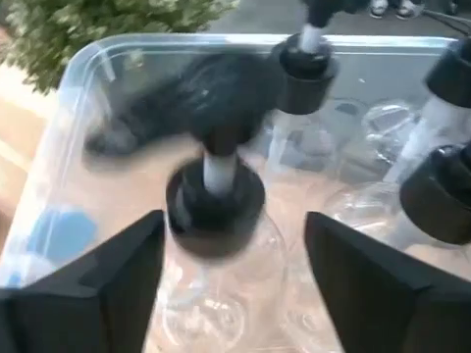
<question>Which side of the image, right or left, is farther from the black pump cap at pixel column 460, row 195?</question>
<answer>left</answer>
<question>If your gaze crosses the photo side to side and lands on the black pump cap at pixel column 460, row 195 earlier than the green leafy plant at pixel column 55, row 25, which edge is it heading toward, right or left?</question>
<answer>left</answer>
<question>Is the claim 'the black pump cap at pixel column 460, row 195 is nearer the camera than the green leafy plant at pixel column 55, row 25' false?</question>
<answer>no</answer>
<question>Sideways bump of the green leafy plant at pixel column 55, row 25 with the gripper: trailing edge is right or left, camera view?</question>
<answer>right</answer>
